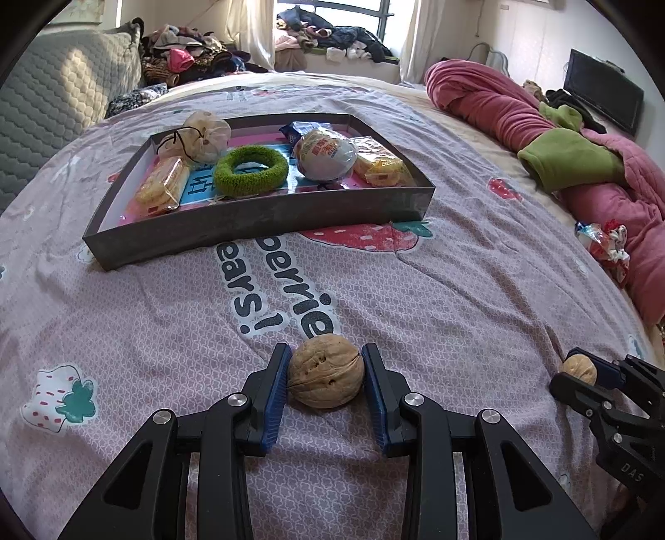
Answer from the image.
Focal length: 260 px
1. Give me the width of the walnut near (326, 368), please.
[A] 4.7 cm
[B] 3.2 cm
B
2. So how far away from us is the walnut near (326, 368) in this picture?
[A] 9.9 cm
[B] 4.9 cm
A
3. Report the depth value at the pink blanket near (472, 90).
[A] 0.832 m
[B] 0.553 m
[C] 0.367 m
B
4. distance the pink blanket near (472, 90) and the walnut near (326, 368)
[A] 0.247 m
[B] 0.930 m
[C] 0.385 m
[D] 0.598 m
B
